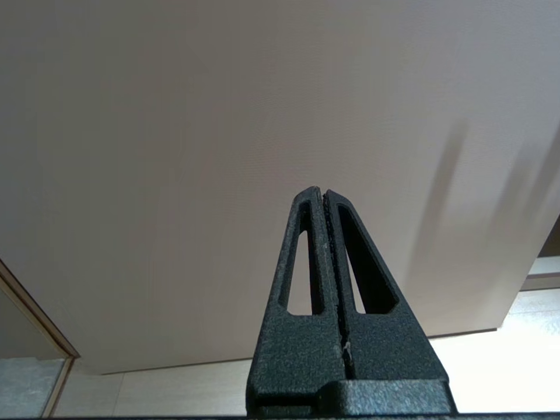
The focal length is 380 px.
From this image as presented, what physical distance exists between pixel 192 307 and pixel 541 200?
2.086 ft

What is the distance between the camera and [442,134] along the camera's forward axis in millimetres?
522

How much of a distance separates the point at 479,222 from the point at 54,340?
2.825 feet

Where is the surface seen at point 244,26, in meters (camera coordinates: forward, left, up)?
(0.418, 0.039, 0.201)

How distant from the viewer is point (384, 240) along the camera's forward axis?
0.638 m

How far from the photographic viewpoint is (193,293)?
683 millimetres

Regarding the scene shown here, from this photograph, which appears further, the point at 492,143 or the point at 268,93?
the point at 492,143

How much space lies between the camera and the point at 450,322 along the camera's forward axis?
817mm

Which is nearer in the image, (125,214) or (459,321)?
(125,214)

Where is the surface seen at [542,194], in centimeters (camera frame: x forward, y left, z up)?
(60.8, -42.9, 2.5)

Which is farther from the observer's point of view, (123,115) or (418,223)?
(418,223)

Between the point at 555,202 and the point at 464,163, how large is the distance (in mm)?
208

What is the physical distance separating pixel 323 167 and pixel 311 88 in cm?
11.8

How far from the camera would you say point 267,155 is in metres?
0.520

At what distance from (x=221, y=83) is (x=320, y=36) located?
127 mm

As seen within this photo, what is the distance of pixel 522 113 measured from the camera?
512 millimetres

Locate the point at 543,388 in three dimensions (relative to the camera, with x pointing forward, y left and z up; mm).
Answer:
(748, -536, -364)

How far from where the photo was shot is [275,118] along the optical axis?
48.8 cm

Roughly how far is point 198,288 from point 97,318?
20.5 centimetres

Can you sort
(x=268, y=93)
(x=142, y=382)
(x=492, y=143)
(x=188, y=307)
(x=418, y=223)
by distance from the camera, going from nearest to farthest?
(x=268, y=93)
(x=492, y=143)
(x=418, y=223)
(x=188, y=307)
(x=142, y=382)

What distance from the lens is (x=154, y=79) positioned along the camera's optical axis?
1.460 feet

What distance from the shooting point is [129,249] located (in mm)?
606

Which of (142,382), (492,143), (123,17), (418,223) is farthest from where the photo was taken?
(142,382)
